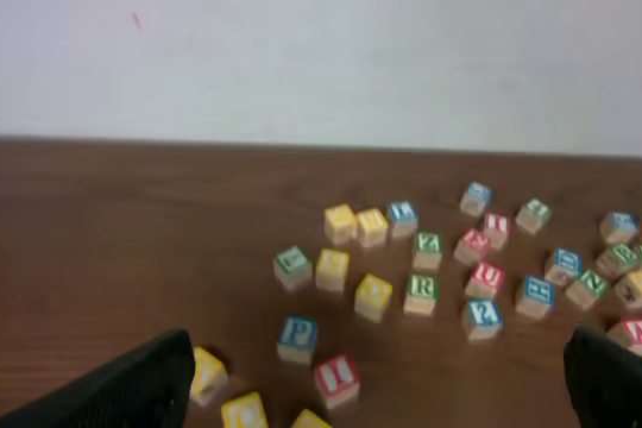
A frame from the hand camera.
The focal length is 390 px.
Operator: the blue block seen at (300,327), width
A rough figure will do.
Robot: 3 centimetres
